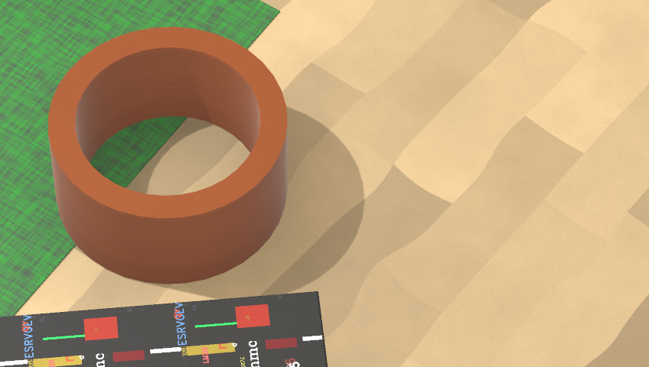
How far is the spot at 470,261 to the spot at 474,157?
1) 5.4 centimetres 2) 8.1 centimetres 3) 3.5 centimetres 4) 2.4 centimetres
1
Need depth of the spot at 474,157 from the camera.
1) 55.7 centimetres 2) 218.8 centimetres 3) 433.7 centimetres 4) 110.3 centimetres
4
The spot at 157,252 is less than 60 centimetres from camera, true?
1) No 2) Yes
1
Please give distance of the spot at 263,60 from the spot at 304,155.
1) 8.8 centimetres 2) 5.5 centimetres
2
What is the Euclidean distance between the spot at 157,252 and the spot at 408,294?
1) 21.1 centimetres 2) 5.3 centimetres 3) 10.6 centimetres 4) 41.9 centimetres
3
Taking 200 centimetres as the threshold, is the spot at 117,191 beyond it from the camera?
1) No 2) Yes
1
